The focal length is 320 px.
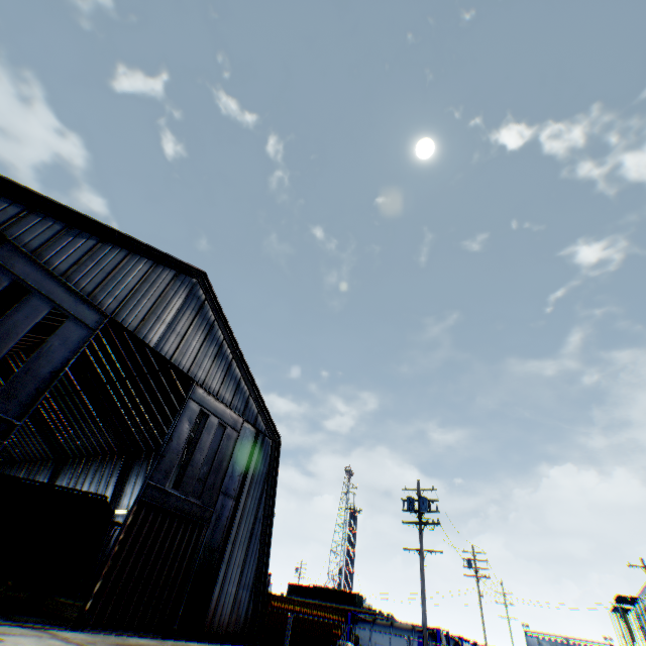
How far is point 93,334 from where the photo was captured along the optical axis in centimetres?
1441

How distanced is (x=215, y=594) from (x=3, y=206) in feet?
67.0

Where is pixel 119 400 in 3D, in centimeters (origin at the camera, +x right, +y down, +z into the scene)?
(-1853, 703, 2942)

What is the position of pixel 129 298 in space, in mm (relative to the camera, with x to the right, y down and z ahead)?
(-9856, -1261, 16469)

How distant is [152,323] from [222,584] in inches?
571

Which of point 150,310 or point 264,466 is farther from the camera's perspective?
point 264,466

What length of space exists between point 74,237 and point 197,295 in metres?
6.96

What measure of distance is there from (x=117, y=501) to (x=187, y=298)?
890 inches

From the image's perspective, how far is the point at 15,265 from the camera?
12.5 m

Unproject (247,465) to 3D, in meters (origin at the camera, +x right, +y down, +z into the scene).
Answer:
(-4.80, 9.12, 20.62)

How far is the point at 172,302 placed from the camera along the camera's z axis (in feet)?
61.3

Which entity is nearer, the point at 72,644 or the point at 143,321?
the point at 72,644

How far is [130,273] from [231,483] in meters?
13.3

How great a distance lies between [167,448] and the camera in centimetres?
1617

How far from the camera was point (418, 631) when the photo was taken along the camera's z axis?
22859mm

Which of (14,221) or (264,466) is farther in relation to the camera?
(264,466)

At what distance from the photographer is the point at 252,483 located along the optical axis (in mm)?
20891

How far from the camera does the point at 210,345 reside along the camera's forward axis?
2045cm

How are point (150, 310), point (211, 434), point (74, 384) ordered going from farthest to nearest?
point (74, 384), point (211, 434), point (150, 310)

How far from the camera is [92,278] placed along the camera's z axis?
49.5ft

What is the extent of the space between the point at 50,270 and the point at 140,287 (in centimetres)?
406

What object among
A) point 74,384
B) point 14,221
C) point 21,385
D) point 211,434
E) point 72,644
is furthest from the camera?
point 74,384

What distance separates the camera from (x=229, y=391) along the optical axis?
68.8ft
